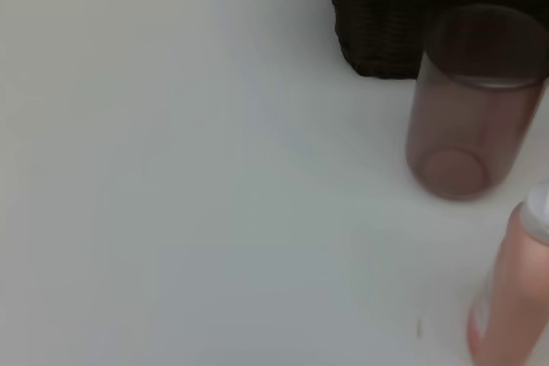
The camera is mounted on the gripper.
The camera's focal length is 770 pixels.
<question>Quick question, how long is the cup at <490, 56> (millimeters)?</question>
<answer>111 mm</answer>
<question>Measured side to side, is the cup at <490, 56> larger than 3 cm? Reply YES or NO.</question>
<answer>YES</answer>
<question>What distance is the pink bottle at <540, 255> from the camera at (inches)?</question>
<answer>13.0 in</answer>
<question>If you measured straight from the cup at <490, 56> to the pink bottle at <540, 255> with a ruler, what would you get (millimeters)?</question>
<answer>122 mm</answer>
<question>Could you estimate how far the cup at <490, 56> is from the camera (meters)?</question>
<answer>0.400 m</answer>
